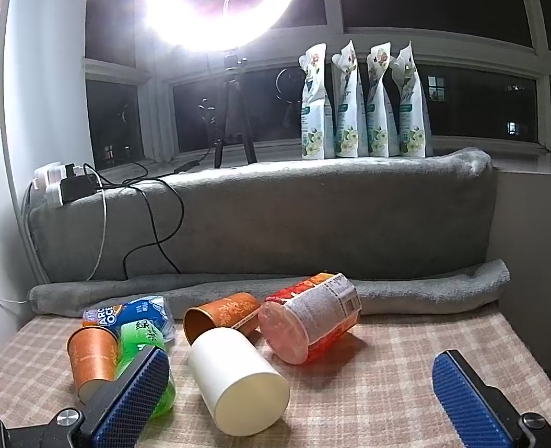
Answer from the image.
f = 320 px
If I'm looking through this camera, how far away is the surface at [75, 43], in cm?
Around 67.7 cm
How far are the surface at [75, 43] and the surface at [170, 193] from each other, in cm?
Around 66.5 cm
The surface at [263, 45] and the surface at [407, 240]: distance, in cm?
Around 99.1 cm
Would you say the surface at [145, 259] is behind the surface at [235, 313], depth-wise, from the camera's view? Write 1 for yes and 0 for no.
1
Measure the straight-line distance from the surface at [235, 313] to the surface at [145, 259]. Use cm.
Around 22.1 cm
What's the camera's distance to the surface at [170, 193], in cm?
Around 46.5 cm
